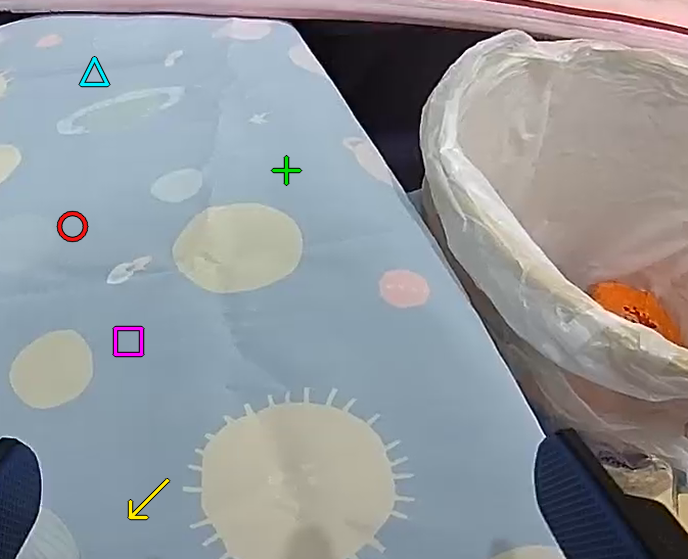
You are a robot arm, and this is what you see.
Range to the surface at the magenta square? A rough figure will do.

228 mm from the camera.

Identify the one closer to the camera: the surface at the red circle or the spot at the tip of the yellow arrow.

The spot at the tip of the yellow arrow is nearer.

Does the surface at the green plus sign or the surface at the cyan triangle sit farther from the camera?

The surface at the cyan triangle is further away.

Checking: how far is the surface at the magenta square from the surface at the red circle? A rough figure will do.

roughly 77 mm

